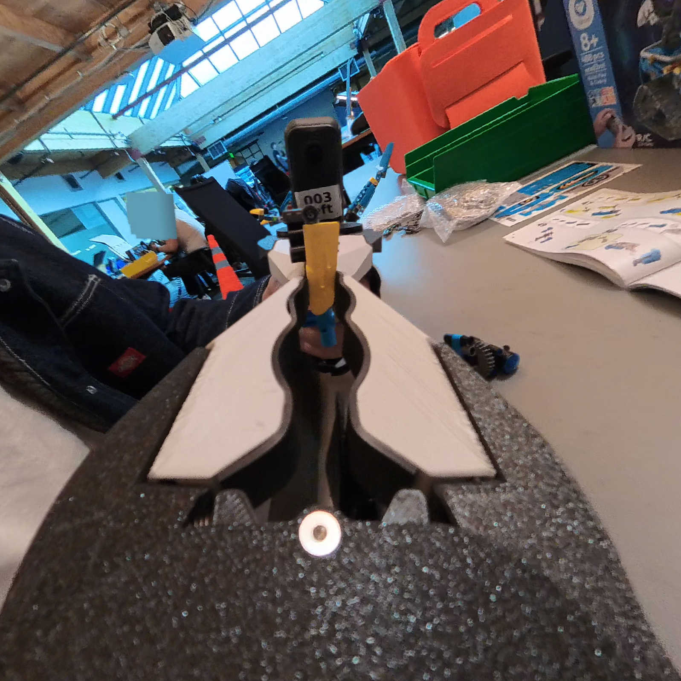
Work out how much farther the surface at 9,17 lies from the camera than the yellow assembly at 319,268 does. About 276.2 cm
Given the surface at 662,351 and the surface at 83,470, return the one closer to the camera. The surface at 83,470
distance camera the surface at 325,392 About 35.5 cm
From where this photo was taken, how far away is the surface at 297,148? About 25.8 cm
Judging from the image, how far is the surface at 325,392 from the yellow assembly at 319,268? About 23.1 cm
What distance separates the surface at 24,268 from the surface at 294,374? About 28.4 cm
